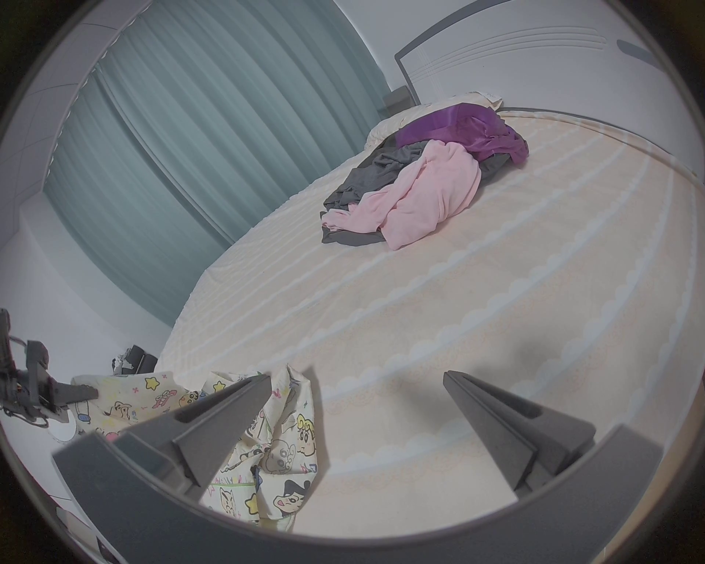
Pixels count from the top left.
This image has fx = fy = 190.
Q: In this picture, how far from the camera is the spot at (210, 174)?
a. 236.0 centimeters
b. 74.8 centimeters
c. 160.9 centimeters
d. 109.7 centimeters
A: d. 109.7 centimeters
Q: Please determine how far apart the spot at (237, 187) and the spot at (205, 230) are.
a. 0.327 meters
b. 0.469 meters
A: b. 0.469 meters
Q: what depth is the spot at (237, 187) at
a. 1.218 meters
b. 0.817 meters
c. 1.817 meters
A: a. 1.218 meters
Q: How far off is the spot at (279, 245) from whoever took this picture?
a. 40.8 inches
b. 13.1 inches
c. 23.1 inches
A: c. 23.1 inches
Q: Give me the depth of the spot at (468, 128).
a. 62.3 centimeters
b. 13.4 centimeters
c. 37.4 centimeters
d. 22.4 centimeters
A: d. 22.4 centimeters
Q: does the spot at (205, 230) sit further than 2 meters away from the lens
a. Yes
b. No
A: b. No
